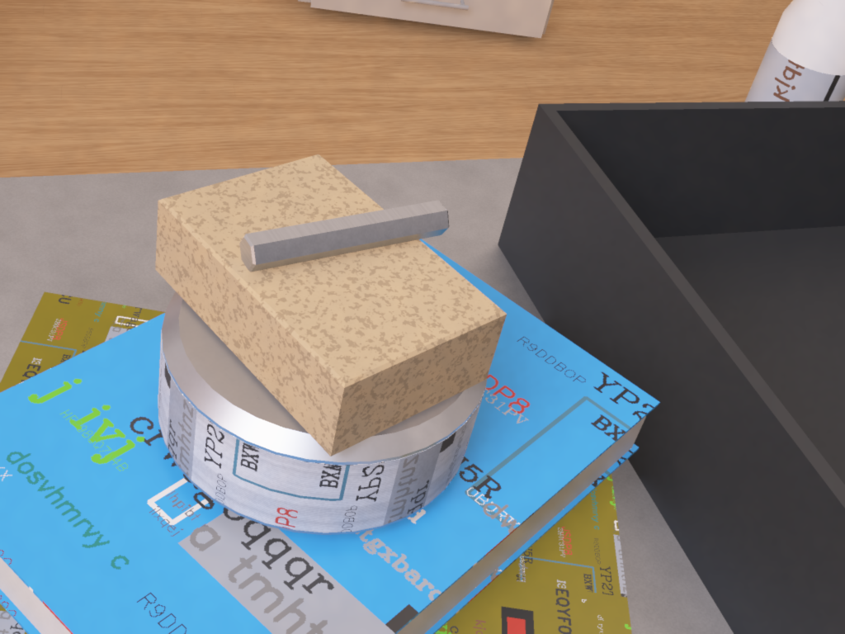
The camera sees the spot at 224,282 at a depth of 25.9 cm.
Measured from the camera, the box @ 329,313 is 25.0 cm away.
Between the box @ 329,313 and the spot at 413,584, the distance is 7.2 cm.
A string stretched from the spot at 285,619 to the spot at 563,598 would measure 8.5 cm.
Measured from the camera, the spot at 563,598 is 30.1 cm away.
